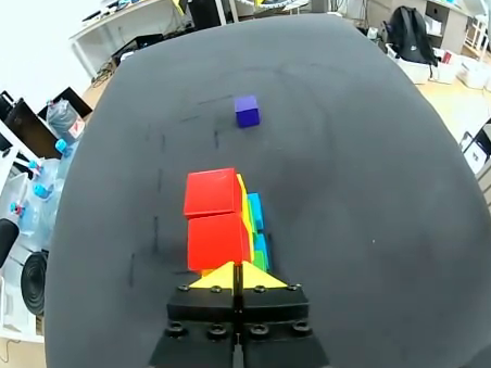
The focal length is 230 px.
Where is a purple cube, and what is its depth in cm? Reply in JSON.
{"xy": [246, 104], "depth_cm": 30.1}
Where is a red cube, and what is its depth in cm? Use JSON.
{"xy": [212, 193], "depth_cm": 13.3}
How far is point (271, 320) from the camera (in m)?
0.07
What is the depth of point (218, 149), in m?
0.31
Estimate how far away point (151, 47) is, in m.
0.58
